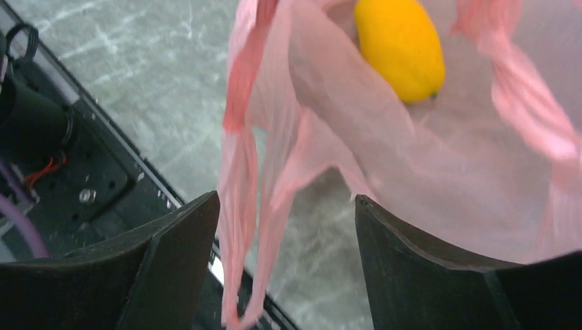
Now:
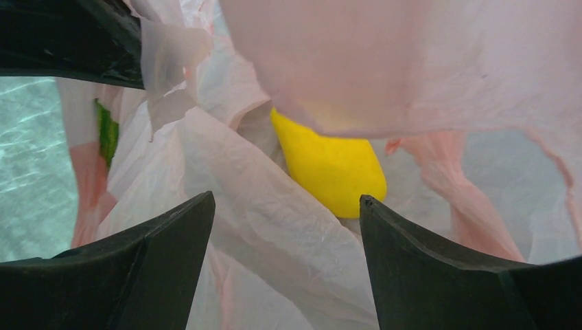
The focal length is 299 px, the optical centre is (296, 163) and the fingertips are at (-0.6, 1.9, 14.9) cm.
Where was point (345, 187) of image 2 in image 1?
[408, 70]
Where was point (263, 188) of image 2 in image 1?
[339, 63]
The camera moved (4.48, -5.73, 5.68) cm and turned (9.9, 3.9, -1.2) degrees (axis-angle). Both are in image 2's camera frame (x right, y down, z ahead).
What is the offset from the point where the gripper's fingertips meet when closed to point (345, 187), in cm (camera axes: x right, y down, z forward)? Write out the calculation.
Same point in image 1: (408, 70)
Lens distortion: small
With the camera's turn undone = (408, 70) rotated by (-9.9, -3.9, 1.2) degrees = (383, 128)
Parallax in y = 128 - 187 = -59 px
Pixels from centre = 128 - 163 = -35 px
Depth = (focal length * move down - pixels from centre * move ahead) / parallax = (299 * (-5.73) - (-35) * 5.68) / (-59) = (-1713.27 - (-198.8)) / (-59) = -1514.47 / (-59) = 25.7 cm
Right of the camera = (x - centre x) * depth / focal length = (345 - 296) * 25.7 / 299 = 4.2 cm
Down from the camera = (y - centre y) * depth / focal length = (187 - 163) * 25.7 / 299 = 2.1 cm
Offset = (right, down, depth) - fingertips = (4.2, 2.1, 25.7) - (-0.6, 1.9, 14.9) = (4.8, 0.2, 10.8) cm
Between the fingers? no
